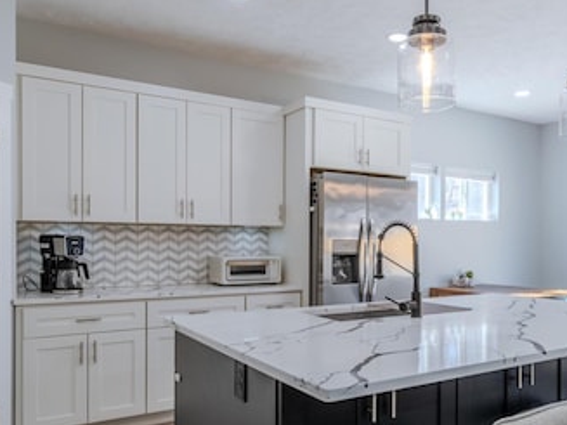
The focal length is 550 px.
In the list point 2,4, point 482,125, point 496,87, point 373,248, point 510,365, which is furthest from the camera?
point 482,125

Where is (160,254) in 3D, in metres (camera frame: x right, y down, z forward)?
(-0.91, 0.32, 4.30)

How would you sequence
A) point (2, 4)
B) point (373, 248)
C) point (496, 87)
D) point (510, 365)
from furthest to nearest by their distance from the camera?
point (496, 87) > point (373, 248) > point (2, 4) > point (510, 365)

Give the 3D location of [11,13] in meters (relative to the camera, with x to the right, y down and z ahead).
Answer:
(-1.51, -1.11, 3.38)

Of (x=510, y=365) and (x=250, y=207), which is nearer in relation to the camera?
(x=510, y=365)

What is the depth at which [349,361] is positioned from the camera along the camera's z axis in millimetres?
1463

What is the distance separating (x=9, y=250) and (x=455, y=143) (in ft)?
14.0

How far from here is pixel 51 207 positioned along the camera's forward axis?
368 centimetres

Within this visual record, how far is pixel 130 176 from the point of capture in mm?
3911

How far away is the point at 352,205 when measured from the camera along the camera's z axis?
4141 millimetres

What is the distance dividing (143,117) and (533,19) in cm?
270

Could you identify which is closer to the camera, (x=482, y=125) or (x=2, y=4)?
(x=2, y=4)

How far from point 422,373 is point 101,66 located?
11.6 ft

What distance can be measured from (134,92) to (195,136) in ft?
1.61

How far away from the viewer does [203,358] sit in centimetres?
205

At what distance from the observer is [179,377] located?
233 cm

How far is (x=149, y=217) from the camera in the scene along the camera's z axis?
3.97 metres

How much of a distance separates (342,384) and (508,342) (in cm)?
71

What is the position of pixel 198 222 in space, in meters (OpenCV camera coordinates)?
(-0.60, 0.08, 4.13)

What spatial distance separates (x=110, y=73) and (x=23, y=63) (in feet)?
1.96

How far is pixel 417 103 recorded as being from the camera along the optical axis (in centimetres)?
215

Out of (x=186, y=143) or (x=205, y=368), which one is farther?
(x=186, y=143)

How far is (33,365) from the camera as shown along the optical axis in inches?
132
